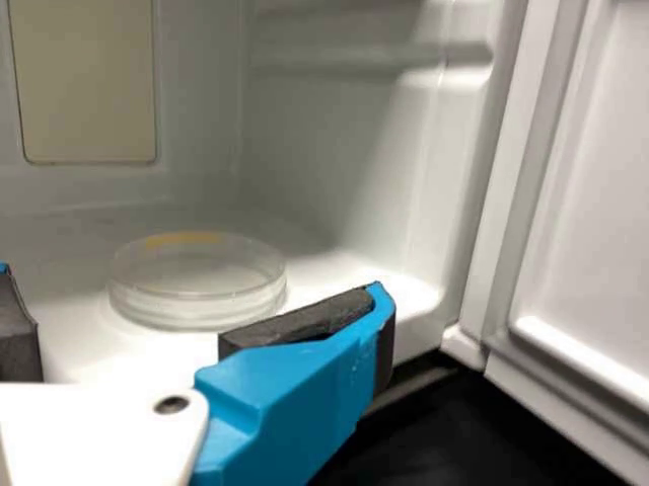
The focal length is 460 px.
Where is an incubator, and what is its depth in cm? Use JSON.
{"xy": [345, 123], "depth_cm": 33.0}
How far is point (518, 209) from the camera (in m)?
0.238
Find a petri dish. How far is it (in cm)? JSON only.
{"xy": [198, 275], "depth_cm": 27.9}
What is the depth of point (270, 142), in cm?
41.6
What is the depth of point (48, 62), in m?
0.348
